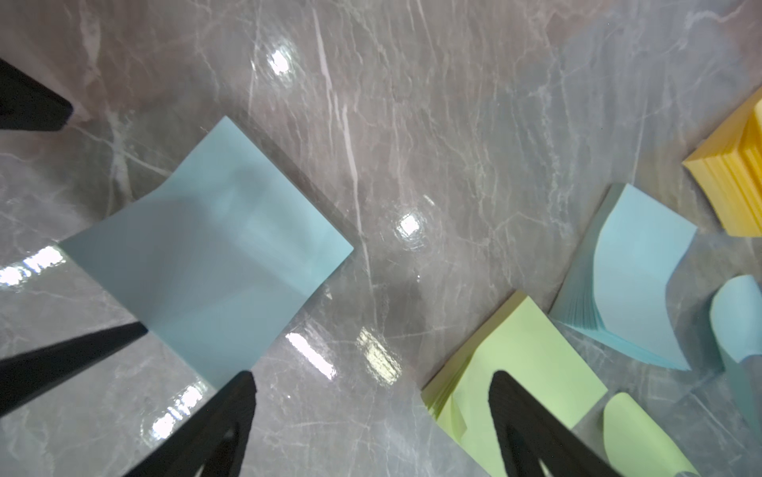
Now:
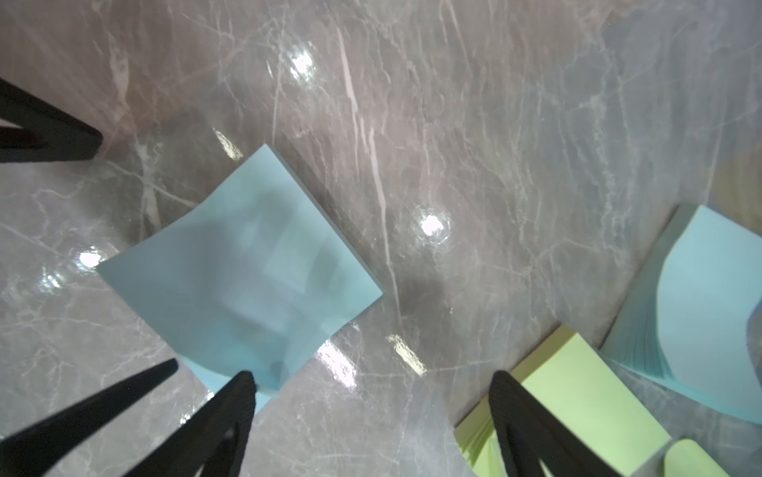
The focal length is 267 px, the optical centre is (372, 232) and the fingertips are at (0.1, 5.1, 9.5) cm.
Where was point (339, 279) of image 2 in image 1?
[313, 247]
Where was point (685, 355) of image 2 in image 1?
[618, 317]
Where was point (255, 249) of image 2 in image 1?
[229, 220]
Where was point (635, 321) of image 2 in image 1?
[576, 287]
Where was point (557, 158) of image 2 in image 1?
[511, 140]
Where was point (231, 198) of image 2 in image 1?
[205, 171]
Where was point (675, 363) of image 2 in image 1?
[610, 324]
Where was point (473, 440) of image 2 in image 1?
[437, 398]
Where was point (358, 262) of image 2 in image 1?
[331, 231]
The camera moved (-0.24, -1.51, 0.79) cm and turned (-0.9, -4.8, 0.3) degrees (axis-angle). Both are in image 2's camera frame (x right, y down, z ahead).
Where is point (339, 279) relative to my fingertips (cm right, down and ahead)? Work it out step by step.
Match in image 1: (313, 247)
Lens distortion: small
Without the rotation = (313, 247) rotated by (0.9, 4.8, -0.3) degrees = (336, 243)
Shift in y = 243 - 279 = -36 px
Pixels from centre = 243 - 232 = 11 px
Depth = (focal length * move down - pixels from centre * move ahead) / shift = (267 * (-1.51) - 11 * 0.79) / (-36) = (-403.17 - 8.69) / (-36) = -411.86 / (-36) = 11.4 cm
Right of the camera ≈ -1.4 cm
Down from the camera ≈ 1.8 cm
Offset = (right, down, depth) - fingertips = (-1.4, 1.8, 11.4) - (0.1, 5.1, 9.5) = (-1.5, -3.3, 1.9) cm
Would the fingertips close on that exact spot? no
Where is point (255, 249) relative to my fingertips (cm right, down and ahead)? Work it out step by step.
Match in image 1: (229, 220)
Lens distortion: small
Without the rotation = (229, 220) rotated by (0.9, 4.8, -0.3) degrees = (256, 217)
Shift in y = 217 - 249 = -32 px
Pixels from centre = 217 - 232 = -15 px
Depth = (focal length * move down - pixels from centre * move ahead) / shift = (267 * (-1.51) - (-15) * 0.79) / (-32) = (-403.17 - (-11.85)) / (-32) = -391.32 / (-32) = 12.2 cm
Right of the camera = (x - centre x) * depth / focal length = (255 - 372) * 12.2 / 267 = -5.3 cm
Down from the camera = (y - centre y) * depth / focal length = (249 - 232) * 12.2 / 267 = 0.8 cm
Offset = (right, down, depth) - fingertips = (-5.3, 0.8, 12.2) - (0.1, 5.1, 9.5) = (-5.4, -4.3, 2.7) cm
Would the fingertips close on that exact spot? no
